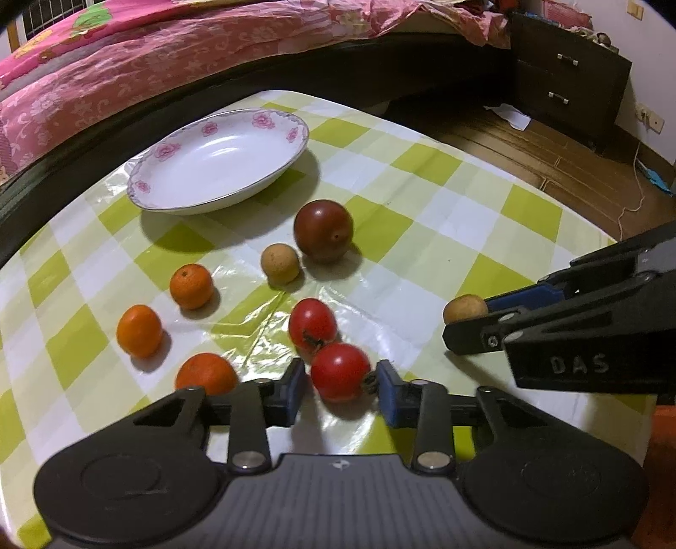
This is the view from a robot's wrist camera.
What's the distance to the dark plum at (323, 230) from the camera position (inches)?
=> Around 7.5 in.
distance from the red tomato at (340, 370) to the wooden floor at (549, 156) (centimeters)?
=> Around 113.7 cm.
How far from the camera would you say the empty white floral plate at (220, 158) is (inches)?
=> Around 11.5 in.
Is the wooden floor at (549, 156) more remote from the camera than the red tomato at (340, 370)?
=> Yes.
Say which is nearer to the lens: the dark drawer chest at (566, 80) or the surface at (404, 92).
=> The surface at (404, 92).
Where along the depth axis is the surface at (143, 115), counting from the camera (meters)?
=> Around 0.297 m.
